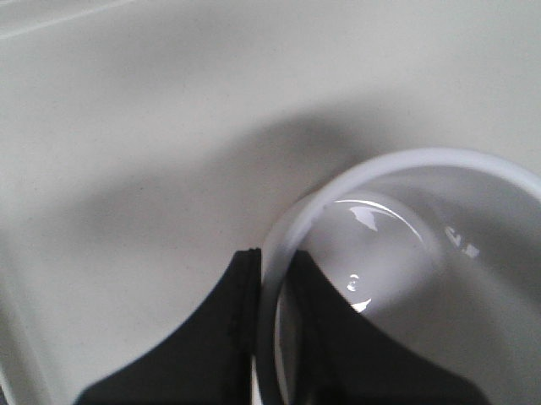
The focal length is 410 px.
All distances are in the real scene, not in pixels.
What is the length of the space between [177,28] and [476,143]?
0.149m

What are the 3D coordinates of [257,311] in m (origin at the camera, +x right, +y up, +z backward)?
(-0.003, -0.032, -0.102)

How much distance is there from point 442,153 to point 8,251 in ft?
0.535

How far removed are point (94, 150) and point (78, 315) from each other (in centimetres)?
6.7

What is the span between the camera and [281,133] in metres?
0.186

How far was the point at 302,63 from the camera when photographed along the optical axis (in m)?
0.188

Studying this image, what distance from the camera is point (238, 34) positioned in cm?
18.4

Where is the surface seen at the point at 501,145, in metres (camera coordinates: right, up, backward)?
(0.112, 0.019, -0.203)

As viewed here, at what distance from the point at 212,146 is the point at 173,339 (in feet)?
0.379

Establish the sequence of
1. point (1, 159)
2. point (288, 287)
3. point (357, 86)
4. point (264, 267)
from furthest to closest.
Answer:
point (357, 86), point (1, 159), point (264, 267), point (288, 287)

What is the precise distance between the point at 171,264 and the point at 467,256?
0.119 metres

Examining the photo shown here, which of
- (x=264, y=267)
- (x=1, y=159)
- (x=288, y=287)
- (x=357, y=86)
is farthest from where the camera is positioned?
(x=357, y=86)

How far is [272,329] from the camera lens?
0.341 ft

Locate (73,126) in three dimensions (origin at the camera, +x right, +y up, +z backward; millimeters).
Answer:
(-81, 24, -171)

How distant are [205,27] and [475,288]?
153mm

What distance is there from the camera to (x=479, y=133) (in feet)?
0.660

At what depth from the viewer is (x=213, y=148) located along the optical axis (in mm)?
180

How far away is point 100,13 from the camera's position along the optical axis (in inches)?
6.84

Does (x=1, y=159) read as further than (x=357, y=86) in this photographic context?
No

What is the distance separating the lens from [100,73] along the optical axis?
17.4cm

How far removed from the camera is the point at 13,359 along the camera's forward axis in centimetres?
15.9

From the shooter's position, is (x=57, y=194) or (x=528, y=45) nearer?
(x=57, y=194)
